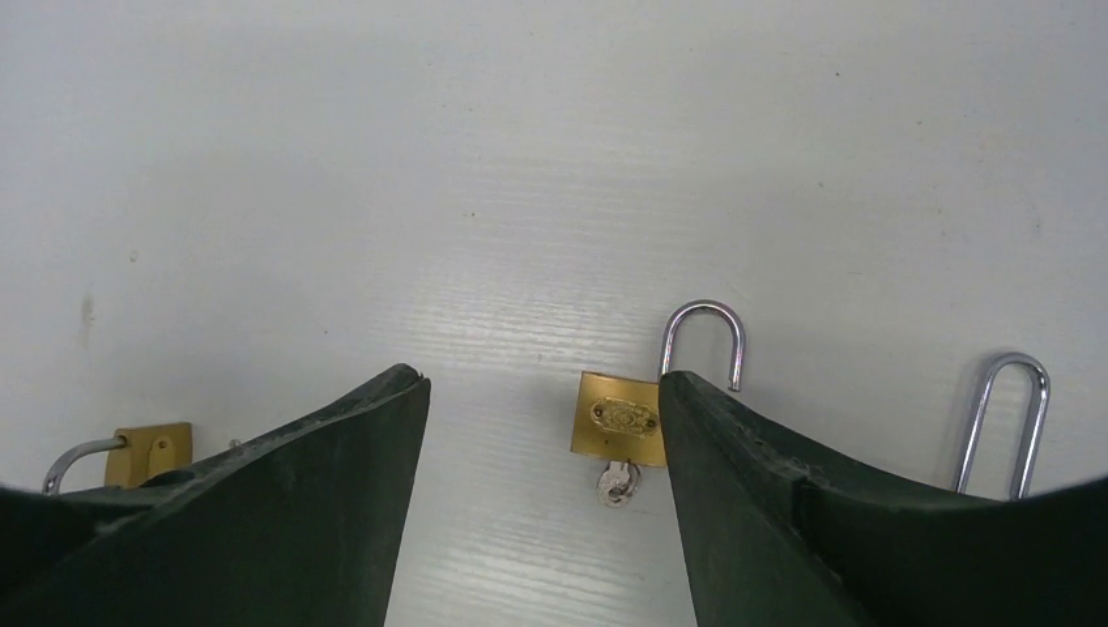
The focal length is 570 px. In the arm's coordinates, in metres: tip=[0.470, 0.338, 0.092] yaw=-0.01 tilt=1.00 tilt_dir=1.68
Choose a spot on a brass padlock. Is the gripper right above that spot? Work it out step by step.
Brass padlock: pixel (617, 421)
Going straight down, the gripper lands at: (576, 378)
Gap right in the image ≈ 0.016 m
Gap up in the image ≈ -0.016 m
Image right, in the arm's axes = (cos(yaw), sin(yaw)) = (cos(-0.01), sin(-0.01)) = (1.000, -0.010)
Image up, in the arm's axes = (-sin(yaw), cos(yaw)) = (0.010, 1.000)
Move = gap right * image right + gap up * image up = 0.016 * (1.000, -0.010) + (-0.016) * (0.010, 1.000) = (0.016, -0.016) m
Target = tip + move = (0.470, 0.338) + (0.016, -0.016) = (0.486, 0.322) m
Length of the move = sqrt(0.016^2 + (-0.016)^2) = 0.023 m
Lined up (within 0.02 m)? 0.023 >= 0.02, so no
